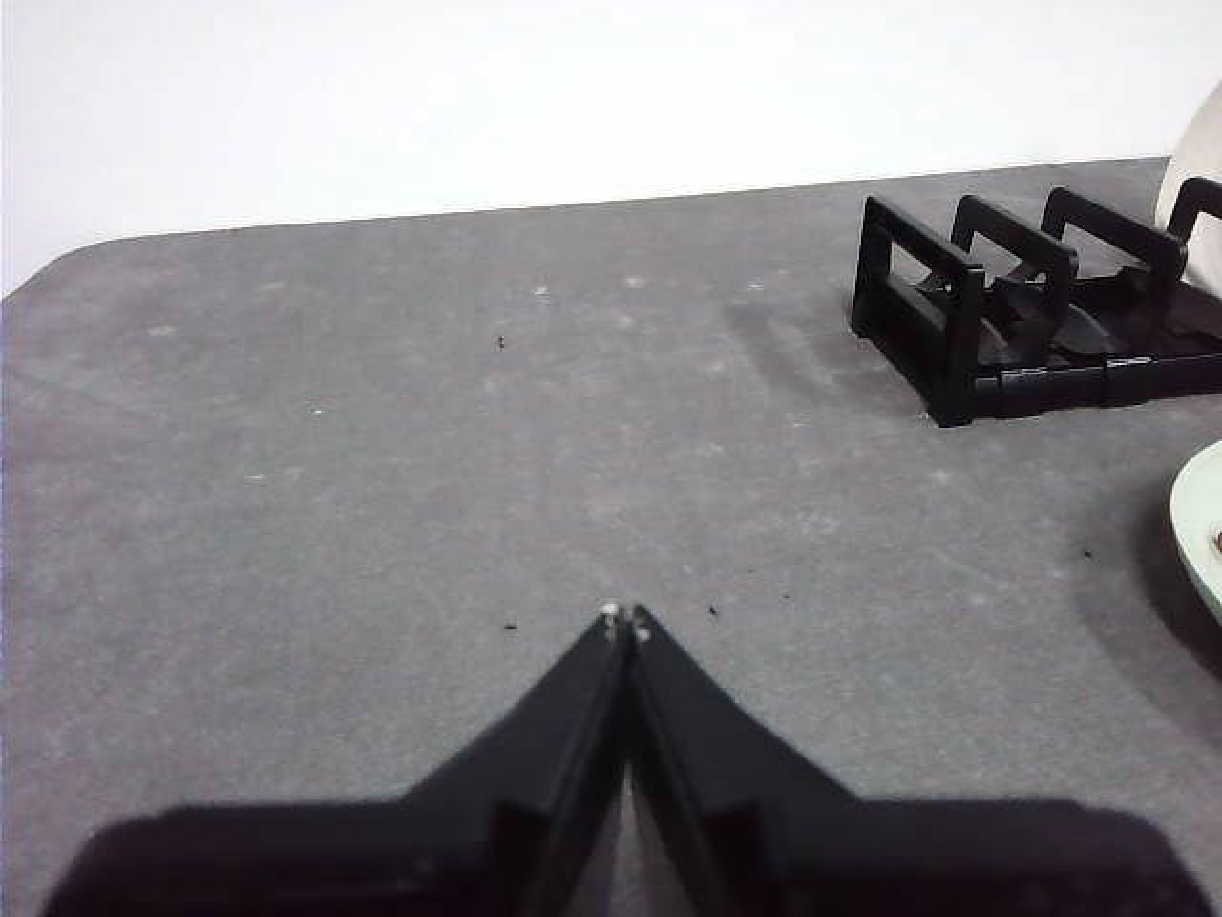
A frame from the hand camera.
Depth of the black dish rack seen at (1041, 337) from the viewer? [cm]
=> about 40.5 cm
